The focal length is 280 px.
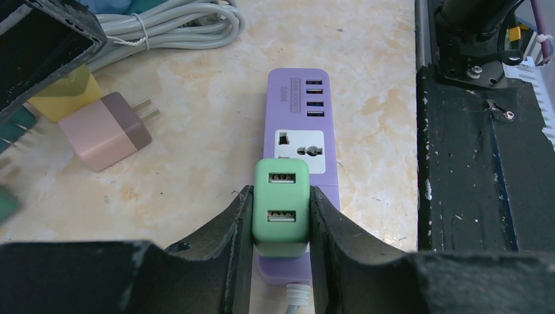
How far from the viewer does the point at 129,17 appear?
0.23 m

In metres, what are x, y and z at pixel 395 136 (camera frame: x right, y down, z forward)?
(0.099, -0.018, 0.246)

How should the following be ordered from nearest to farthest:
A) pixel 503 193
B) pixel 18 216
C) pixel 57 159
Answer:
pixel 18 216 → pixel 57 159 → pixel 503 193

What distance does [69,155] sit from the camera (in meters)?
0.21

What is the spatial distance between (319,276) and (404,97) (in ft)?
0.76

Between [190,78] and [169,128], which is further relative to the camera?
[190,78]

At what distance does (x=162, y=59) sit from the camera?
262 mm

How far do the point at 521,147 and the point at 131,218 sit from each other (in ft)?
1.06

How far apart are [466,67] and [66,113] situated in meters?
0.36

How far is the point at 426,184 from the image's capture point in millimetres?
225

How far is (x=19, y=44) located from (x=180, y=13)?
15.7cm

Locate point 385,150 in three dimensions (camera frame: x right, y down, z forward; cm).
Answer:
(8.7, -0.5, 23.8)

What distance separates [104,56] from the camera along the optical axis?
0.24 m

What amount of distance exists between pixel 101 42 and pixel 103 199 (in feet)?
0.39

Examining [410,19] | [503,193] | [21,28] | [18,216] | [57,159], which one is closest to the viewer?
[21,28]

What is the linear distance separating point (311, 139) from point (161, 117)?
0.13 metres

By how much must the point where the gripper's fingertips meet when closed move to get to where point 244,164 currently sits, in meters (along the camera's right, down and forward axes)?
(-0.029, -0.014, 0.068)

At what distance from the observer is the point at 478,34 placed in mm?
297

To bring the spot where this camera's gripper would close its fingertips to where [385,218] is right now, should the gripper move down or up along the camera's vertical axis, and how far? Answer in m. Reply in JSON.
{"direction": "down", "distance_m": 0.026}

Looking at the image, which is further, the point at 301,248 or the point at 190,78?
the point at 190,78

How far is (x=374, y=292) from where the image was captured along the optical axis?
4.7 cm

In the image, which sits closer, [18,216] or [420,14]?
[18,216]

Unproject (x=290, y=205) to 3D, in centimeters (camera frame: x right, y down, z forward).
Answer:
(0.4, 2.1, 12.3)

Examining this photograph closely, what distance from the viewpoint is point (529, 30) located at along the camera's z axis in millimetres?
335

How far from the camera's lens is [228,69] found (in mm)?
264

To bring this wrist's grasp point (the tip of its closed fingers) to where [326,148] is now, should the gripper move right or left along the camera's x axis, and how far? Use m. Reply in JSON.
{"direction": "right", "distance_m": 0.030}

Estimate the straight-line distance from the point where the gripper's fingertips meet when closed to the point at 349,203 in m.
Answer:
0.08
